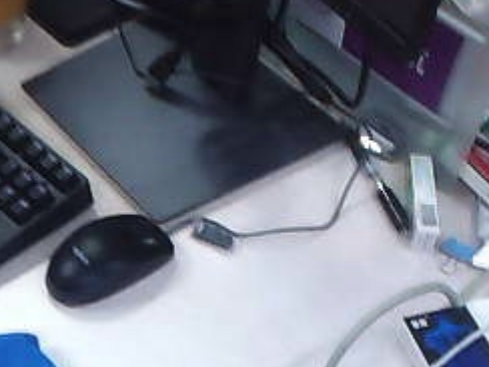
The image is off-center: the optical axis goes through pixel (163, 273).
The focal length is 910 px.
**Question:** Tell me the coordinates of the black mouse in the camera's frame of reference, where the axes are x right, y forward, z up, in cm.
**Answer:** [-4.7, 72.4, 1.5]

